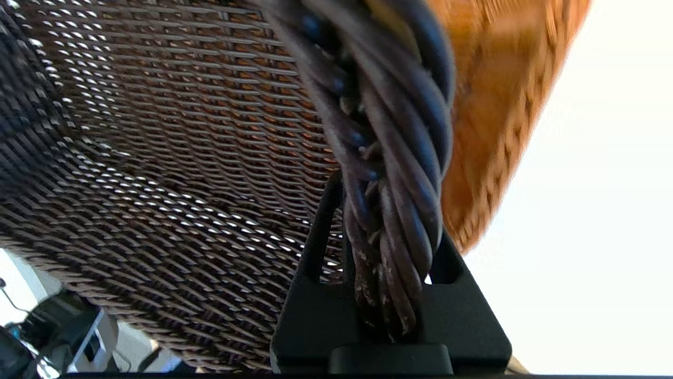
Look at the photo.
In camera coordinates, pixel (643, 249) has a depth of 303 millimetres.
The estimated depth of pixel (613, 195) from the camera is 296 millimetres.
The depth of pixel (519, 207) is 331 millimetres.
The photo places pixel (578, 151) at a depth of 293 millimetres.
The distance from pixel (611, 77) to pixel (585, 144) is 55 millimetres.
